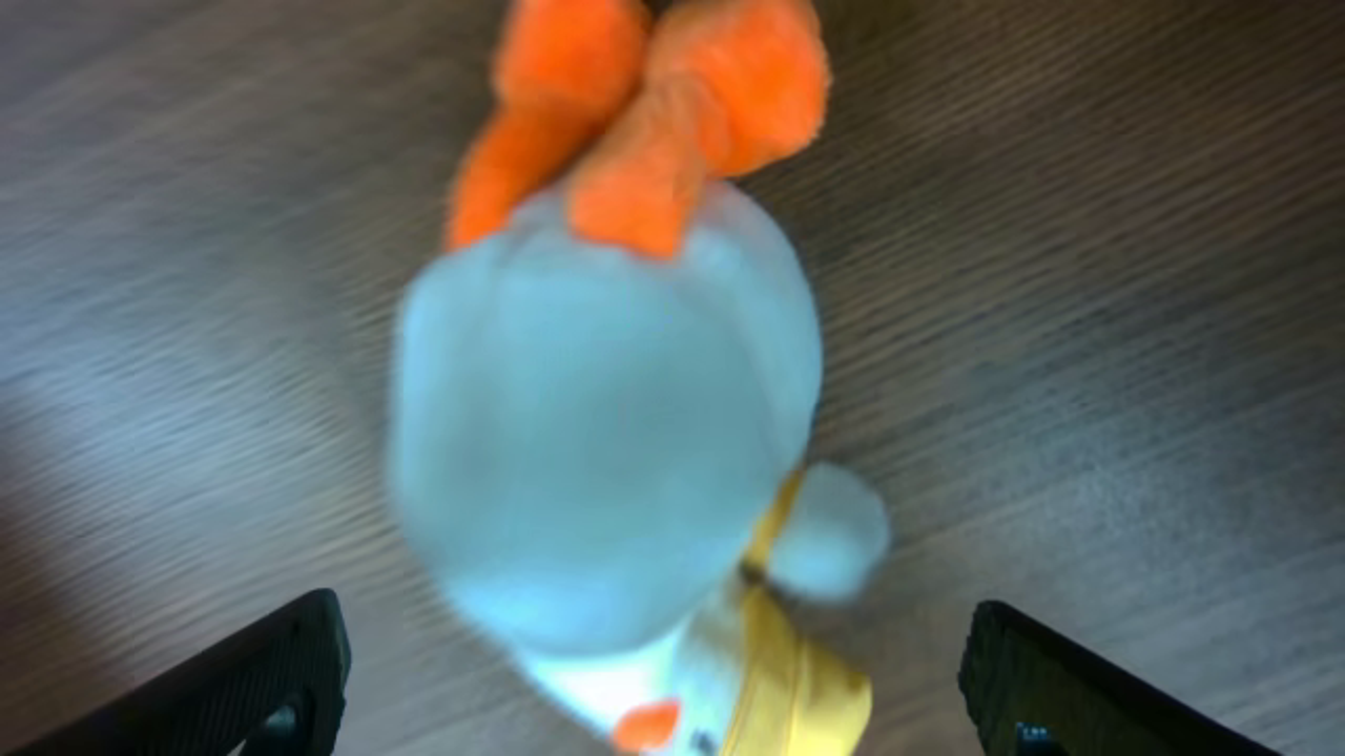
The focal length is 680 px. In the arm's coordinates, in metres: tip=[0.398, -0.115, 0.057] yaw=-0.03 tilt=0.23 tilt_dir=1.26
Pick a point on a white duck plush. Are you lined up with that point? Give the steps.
White duck plush: at (614, 502)
Going straight down, the gripper lands at: (661, 593)
Gap right in the image ≈ -0.006 m
Gap up in the image ≈ 0.014 m
Image right, in the arm's axes = (cos(yaw), sin(yaw)) = (cos(-0.03), sin(-0.03)) = (1.000, -0.030)
Image up, in the arm's axes = (-sin(yaw), cos(yaw)) = (0.030, 1.000)
Move = gap right · image right + gap up · image up = -0.006 · (1.000, -0.030) + 0.014 · (0.030, 1.000) = (-0.006, 0.014) m
Goal = tip + move = (0.398, -0.115) + (-0.006, 0.014) = (0.392, -0.101) m
Length of the move = √((-0.006)² + 0.014²) = 0.015 m
Lined up (within 0.02 m)? 0.015 < 0.02, so yes
